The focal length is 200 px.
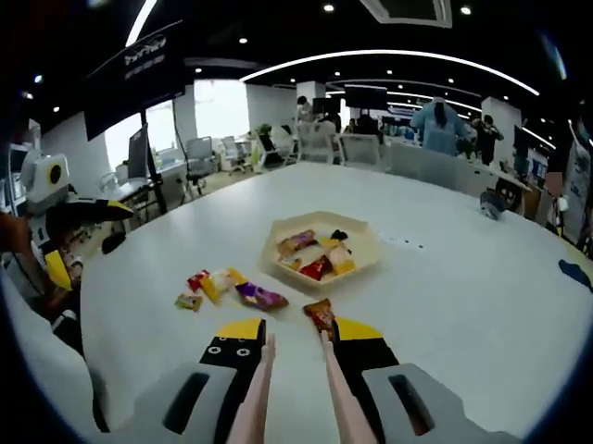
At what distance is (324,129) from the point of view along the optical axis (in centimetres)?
199.4

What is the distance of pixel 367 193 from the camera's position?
2.048 feet

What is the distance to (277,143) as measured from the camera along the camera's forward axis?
321.4 cm

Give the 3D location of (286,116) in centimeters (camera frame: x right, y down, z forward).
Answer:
(-45.0, -383.9, 586.3)

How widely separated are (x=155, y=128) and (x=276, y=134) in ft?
9.743

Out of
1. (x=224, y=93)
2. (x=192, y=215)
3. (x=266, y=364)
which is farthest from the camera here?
(x=224, y=93)

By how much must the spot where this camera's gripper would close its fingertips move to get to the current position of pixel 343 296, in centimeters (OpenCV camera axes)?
(5.1, 4.2, 13.9)

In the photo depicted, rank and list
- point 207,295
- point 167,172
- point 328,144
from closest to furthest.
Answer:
point 207,295 → point 167,172 → point 328,144

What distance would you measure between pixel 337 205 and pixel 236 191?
38.9 centimetres

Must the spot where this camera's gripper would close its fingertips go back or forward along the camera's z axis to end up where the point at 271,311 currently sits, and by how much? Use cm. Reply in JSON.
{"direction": "forward", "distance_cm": 12.0}

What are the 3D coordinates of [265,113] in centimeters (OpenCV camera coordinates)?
(-107.2, -359.7, 526.5)

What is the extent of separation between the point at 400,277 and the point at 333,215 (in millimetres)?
197

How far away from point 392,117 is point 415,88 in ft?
4.808

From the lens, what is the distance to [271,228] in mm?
379

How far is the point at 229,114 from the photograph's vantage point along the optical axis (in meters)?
4.479

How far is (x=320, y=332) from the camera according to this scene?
0.214 meters

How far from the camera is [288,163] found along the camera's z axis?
2.481 meters

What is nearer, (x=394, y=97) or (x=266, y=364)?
(x=266, y=364)

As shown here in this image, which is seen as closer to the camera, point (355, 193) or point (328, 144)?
point (355, 193)

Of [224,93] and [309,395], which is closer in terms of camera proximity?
[309,395]

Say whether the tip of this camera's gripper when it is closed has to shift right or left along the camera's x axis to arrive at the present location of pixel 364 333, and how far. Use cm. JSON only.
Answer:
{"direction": "right", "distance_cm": 2.1}

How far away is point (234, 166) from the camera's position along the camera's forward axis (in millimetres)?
4248

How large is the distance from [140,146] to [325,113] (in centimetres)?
360.4

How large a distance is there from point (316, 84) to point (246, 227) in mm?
6517

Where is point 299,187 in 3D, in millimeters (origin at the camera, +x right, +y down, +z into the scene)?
(-1, -150, 697)

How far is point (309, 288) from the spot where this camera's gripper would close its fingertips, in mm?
160

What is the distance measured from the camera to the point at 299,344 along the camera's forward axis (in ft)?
0.665
